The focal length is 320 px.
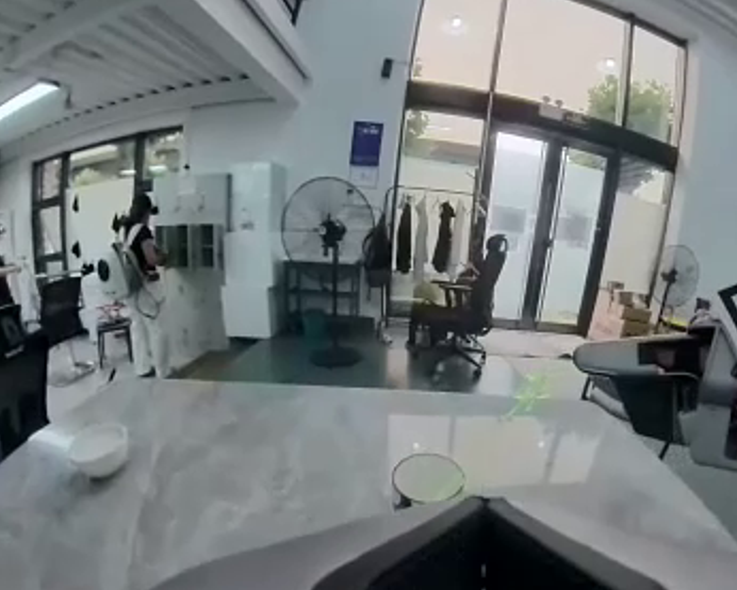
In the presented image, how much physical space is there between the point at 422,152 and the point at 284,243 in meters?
1.756

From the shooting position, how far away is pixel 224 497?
1.316 feet

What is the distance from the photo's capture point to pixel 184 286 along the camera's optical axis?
3.323 m

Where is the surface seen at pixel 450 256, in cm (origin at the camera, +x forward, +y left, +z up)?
(308.0, -77.5, 38.6)

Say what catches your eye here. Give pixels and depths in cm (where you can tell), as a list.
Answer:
- star (531, 392)
- cup (427, 482): 30.1 cm

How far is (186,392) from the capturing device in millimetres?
685

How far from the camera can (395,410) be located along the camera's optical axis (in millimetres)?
609

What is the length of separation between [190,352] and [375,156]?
8.934 ft

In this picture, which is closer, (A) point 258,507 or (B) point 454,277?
(A) point 258,507

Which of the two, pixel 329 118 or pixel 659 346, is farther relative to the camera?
pixel 329 118

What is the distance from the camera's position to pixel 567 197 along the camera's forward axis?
327.9 cm

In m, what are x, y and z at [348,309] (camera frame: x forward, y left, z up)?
(3.495, 0.215, -0.154)

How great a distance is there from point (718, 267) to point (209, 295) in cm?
612.7

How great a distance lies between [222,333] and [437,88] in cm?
337.3

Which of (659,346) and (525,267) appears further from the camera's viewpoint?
(525,267)

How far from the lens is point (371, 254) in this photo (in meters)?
3.328

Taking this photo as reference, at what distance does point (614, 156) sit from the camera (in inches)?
119.94

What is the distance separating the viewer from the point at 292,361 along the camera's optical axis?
108.09 inches
